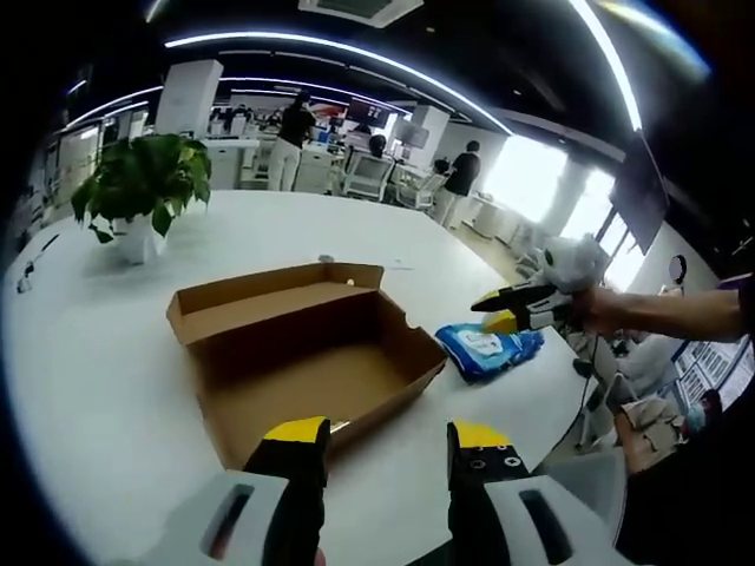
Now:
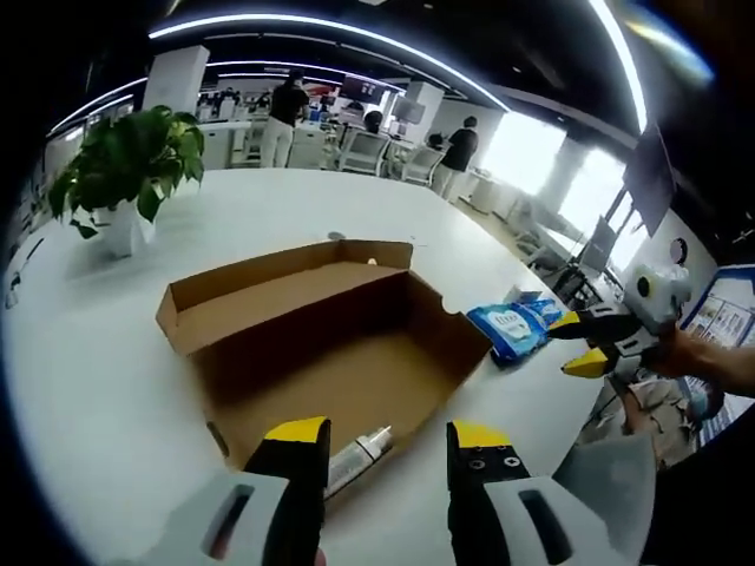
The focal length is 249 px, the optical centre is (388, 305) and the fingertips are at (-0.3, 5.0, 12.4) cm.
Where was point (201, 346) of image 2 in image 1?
[199, 337]
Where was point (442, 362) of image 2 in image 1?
[404, 372]
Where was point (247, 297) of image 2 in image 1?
[241, 306]
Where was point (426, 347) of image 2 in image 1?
[393, 357]
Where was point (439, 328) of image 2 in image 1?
[403, 341]
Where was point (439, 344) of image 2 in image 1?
[403, 356]
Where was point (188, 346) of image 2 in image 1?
[188, 337]
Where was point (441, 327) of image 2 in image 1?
[406, 340]
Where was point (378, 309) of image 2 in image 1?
[351, 323]
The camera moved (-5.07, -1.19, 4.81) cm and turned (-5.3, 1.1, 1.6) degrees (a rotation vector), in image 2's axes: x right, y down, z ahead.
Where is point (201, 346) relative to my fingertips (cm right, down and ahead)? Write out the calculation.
Same point in image 1: (199, 337)
Lens distortion: too large to triangulate
Depth by eye ~ 16.3 cm
Right of the camera ~ -15.7 cm
Down from the camera ~ 3.4 cm
Offset = (right, down, depth) - fingertips = (-15.7, 3.4, 16.3) - (-0.3, 5.0, 12.4) = (-15.4, -1.6, 3.9) cm
Between the fingers? no
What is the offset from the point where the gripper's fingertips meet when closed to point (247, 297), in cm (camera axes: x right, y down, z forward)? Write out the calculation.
Same point in image 1: (241, 306)
Lens distortion: too large to triangulate
Depth by eye ~ 27.3 cm
Right of the camera ~ -17.5 cm
Down from the camera ~ -0.9 cm
Offset = (right, down, depth) - fingertips = (-17.5, -0.9, 27.3) - (-0.3, 5.0, 12.4) = (-17.2, -5.9, 14.9) cm
Between the fingers? no
